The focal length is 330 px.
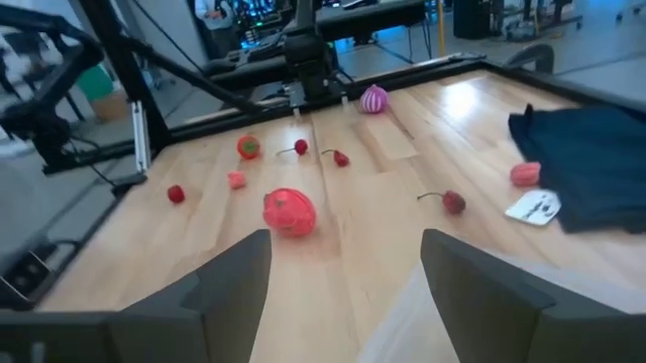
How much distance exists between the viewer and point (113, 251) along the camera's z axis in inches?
16.17

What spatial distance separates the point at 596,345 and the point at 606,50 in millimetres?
4103

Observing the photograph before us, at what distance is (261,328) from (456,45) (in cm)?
432.0

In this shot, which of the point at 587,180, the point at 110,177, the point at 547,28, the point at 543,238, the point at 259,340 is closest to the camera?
the point at 259,340

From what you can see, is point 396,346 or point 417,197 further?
point 417,197

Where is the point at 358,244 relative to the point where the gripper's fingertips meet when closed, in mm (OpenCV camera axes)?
(27, 41, 214)

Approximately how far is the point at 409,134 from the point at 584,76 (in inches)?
117.91

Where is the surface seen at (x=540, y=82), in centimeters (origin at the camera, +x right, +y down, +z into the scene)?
(37.1, -17.1, 54.6)

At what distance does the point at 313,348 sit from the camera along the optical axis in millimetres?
238

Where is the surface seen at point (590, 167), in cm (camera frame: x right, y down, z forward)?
(27.2, -1.6, 32.5)

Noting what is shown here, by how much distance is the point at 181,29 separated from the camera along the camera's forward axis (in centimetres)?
452.0

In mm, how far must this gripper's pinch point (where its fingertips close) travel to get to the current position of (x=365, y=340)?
159

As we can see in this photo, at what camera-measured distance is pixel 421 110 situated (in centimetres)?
58.6

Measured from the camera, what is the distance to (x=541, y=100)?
0.513m

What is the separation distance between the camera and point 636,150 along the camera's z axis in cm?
33.0

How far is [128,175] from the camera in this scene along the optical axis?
2.009 feet

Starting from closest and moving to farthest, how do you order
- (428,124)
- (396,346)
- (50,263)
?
(396,346), (50,263), (428,124)

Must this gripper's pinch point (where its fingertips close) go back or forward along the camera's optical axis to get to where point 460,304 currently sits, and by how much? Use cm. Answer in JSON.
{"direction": "back", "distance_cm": 2.6}

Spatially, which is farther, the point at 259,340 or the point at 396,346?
the point at 259,340

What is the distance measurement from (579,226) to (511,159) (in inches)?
5.17

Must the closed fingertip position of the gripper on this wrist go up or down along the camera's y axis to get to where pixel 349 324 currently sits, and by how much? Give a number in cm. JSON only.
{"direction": "down", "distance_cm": 8.9}

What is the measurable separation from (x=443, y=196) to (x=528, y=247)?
0.091 metres

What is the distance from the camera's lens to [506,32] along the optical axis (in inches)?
152.76

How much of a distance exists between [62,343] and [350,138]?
0.524 metres

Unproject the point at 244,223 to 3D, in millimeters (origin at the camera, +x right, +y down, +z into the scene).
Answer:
(-92, 48, 399)

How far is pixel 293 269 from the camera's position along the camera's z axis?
0.314m

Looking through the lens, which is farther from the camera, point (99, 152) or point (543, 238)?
point (99, 152)
